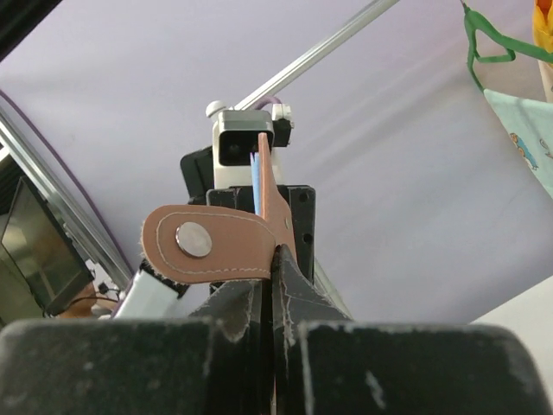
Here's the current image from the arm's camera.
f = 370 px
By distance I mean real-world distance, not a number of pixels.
(1) how far between the point at x=444, y=47 and the point at x=35, y=62
Solution: 74.9 cm
(2) Looking at this photo, what's the depth of the point at x=35, y=62?
Solution: 70.4 cm
(3) Tell me how far it is between the point at x=319, y=175 and the point at x=37, y=271.
Solution: 58.0 cm
(4) Determine whether the point at x=37, y=271 is located at a distance greater than 30 cm from the camera. (Y/N)
Solution: Y
(5) How much further from the lens than the point at x=319, y=175 is the point at x=20, y=22?
Solution: 139.2 cm
(6) How far into the scene is the point at x=420, y=121, counting from the camera?
Solution: 66.7 cm
